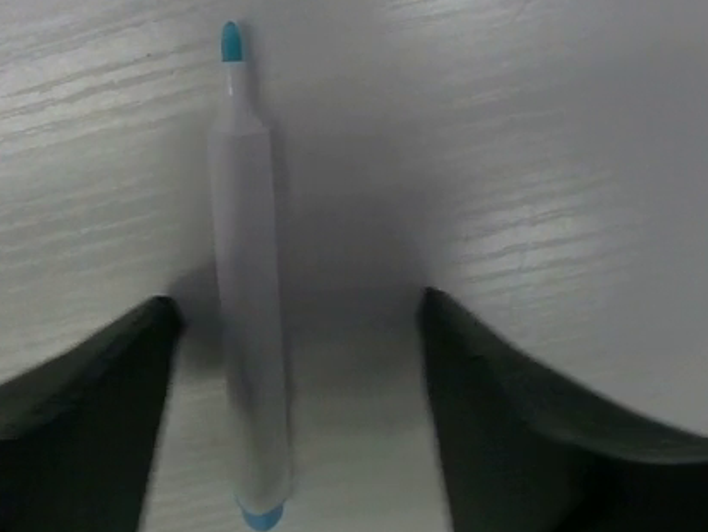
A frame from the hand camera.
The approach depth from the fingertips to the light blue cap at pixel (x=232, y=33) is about 32 millimeters.
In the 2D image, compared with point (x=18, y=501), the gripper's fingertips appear higher.
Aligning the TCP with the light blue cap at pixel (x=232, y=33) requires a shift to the left.
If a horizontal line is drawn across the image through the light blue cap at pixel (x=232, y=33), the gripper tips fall below it.
